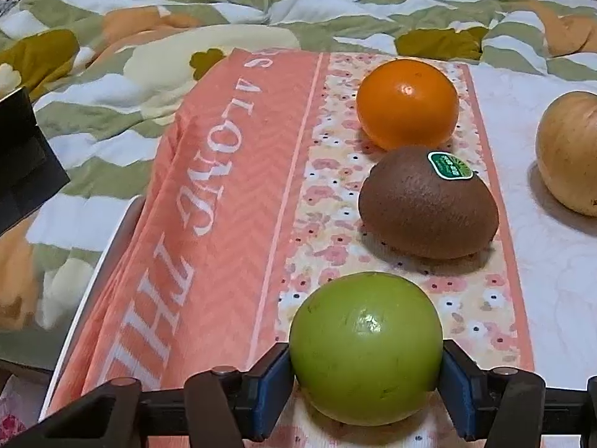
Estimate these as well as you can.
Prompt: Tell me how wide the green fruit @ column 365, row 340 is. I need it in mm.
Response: 46 millimetres

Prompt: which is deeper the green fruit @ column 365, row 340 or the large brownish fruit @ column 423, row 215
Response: the large brownish fruit

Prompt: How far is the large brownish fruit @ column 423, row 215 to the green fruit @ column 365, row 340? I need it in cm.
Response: 8.0 centimetres

